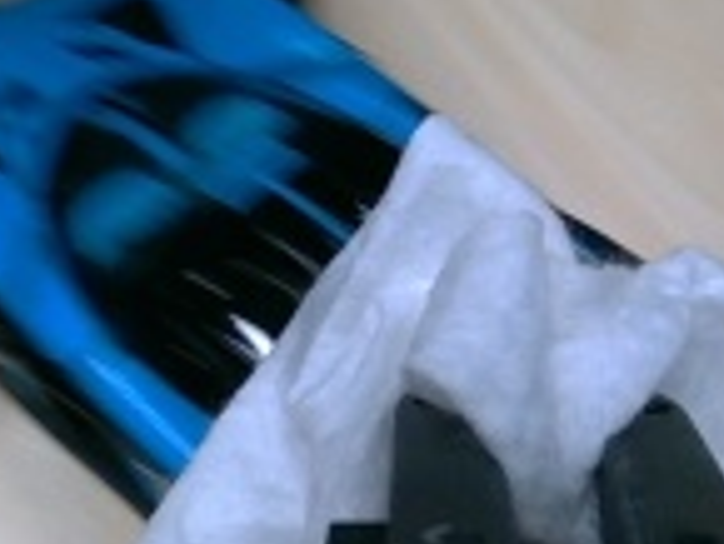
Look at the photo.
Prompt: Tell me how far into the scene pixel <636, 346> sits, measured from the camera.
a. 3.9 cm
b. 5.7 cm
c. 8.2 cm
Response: c. 8.2 cm

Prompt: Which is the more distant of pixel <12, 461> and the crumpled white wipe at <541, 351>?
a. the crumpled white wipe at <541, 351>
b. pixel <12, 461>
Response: b. pixel <12, 461>

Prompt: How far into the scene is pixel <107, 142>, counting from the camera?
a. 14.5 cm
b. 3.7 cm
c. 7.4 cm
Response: a. 14.5 cm

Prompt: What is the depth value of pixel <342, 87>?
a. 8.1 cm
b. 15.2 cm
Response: b. 15.2 cm

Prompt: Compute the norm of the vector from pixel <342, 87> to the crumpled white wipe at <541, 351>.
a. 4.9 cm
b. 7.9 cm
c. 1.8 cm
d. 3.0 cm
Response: b. 7.9 cm

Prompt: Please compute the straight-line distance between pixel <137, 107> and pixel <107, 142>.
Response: 0.7 cm

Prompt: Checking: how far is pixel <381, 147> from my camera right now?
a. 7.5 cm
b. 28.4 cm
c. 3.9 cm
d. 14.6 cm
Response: d. 14.6 cm

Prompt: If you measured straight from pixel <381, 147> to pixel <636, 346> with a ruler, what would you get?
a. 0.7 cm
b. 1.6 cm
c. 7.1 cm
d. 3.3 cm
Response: c. 7.1 cm

